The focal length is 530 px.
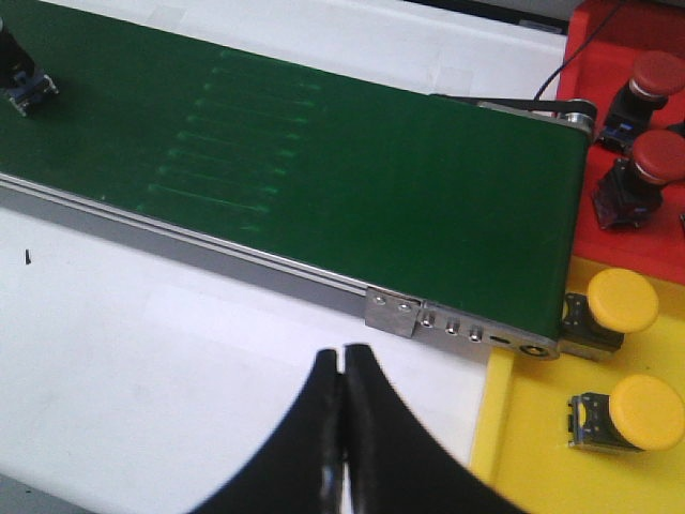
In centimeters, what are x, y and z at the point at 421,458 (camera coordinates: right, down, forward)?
(1.1, 2.9, 7.2)

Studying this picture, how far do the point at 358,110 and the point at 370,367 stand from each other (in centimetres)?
28.9

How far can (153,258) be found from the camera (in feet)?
1.309

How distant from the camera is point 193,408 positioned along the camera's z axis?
0.351 metres

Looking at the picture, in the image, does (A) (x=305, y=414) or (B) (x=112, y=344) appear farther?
(B) (x=112, y=344)

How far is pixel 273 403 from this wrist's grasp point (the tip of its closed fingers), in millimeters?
251

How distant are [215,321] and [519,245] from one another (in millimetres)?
213

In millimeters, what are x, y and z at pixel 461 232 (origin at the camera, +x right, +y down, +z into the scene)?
(76, -7, 325)

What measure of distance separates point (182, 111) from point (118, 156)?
0.053 m

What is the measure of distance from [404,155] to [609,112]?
17.8cm

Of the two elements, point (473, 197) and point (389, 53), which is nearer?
point (473, 197)

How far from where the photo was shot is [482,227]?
32.6 centimetres

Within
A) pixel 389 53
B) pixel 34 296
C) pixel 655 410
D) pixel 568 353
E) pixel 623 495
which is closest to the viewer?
pixel 655 410

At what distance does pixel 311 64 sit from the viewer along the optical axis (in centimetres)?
47.8

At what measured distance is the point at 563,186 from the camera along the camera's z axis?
337 millimetres

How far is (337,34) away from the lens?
0.493 meters

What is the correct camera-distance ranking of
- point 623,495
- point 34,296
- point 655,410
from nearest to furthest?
point 655,410, point 623,495, point 34,296

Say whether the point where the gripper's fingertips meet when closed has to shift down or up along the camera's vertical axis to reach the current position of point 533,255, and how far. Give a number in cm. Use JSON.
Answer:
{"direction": "up", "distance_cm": 2.6}

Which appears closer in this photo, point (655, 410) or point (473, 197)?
point (655, 410)

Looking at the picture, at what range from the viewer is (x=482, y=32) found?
19.30 inches

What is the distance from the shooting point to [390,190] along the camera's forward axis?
339mm

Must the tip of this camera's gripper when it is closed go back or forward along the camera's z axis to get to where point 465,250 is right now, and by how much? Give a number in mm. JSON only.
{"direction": "forward", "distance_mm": 203}

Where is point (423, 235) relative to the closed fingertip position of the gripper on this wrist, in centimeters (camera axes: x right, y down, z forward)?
(4.9, -3.8, 20.8)

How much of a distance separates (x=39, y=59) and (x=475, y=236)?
33.9 cm

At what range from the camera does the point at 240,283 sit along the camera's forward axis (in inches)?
15.33

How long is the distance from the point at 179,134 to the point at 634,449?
0.337 metres

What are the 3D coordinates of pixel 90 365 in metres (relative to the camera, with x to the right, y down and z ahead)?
(-0.170, 0.083, 0.365)
